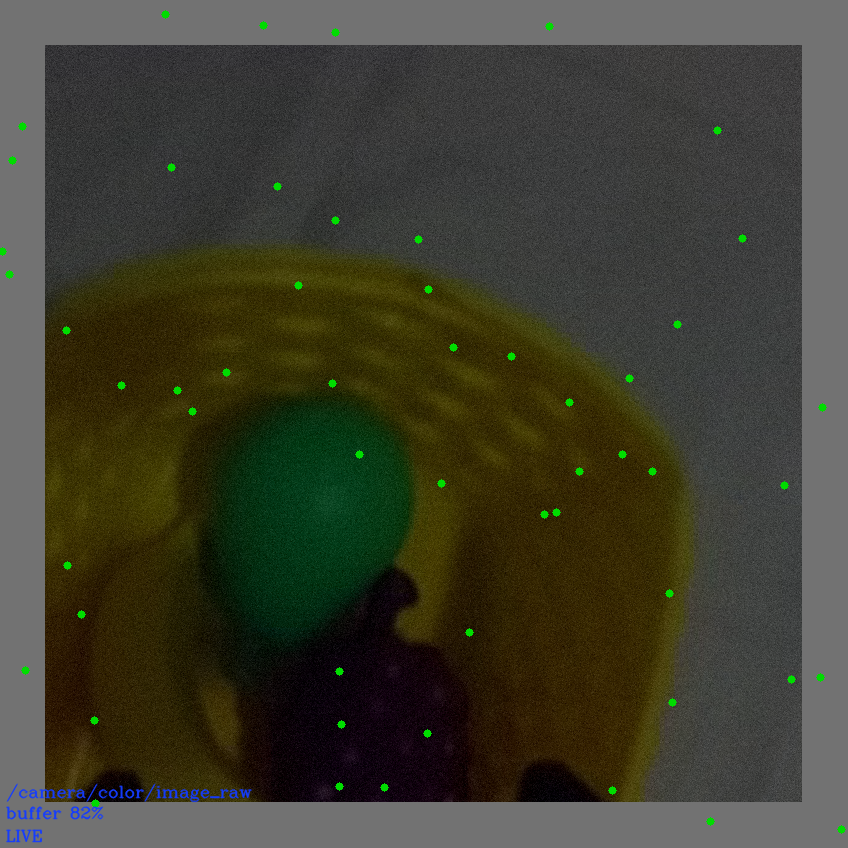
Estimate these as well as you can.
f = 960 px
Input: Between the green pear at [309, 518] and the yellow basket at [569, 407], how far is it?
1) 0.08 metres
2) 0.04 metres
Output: 1
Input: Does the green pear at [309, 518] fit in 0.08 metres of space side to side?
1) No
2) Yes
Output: 2
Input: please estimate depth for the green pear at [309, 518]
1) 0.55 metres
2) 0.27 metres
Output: 2
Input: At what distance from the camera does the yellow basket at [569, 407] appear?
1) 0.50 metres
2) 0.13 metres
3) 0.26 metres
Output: 3
